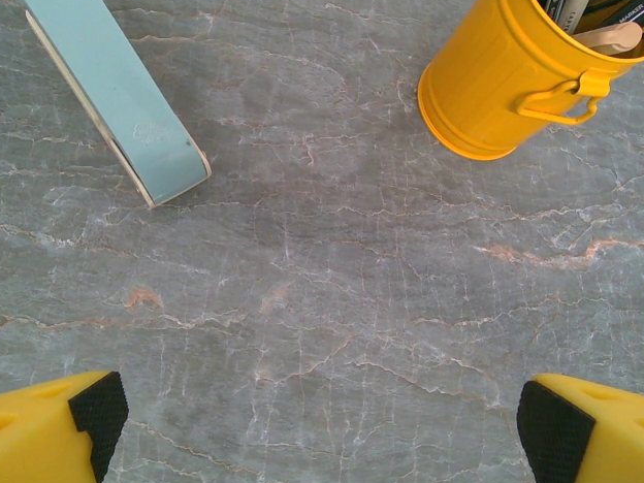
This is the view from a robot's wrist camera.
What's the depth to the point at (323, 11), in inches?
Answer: Estimated at 12 inches.
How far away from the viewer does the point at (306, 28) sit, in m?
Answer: 0.30 metres from the camera.
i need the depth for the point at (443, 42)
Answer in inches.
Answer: Looks like 13 inches.
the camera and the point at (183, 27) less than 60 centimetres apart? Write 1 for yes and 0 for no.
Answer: 1
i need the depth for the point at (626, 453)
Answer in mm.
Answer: Looks like 64 millimetres.
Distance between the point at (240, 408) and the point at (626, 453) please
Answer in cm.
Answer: Roughly 20 centimetres in a straight line.
